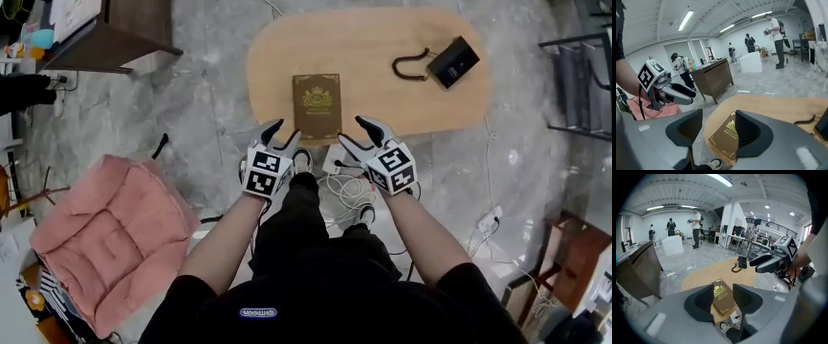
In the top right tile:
> Could you estimate how far the surface at (698, 76) is from the camera? Tell me briefly.
Maybe 110 cm.
> what depth is the book at (726, 136) at
Tell me briefly.
27 cm.
> From where the camera stands, is the surface at (694, 54) or the surface at (745, 84) closer? Answer in a sentence.
The surface at (745, 84) is nearer the lens.
> Which of the two, the surface at (736, 23) or the surface at (721, 55), is further from the camera? Answer in a sentence.
The surface at (721, 55), it's more distant.
> How far from the camera would you say the surface at (766, 104) is? Tell me briefly.
About 39 cm.
> Tell me the distance from the viewpoint to the surface at (752, 25). Tell me briefly.
Around 313 cm.
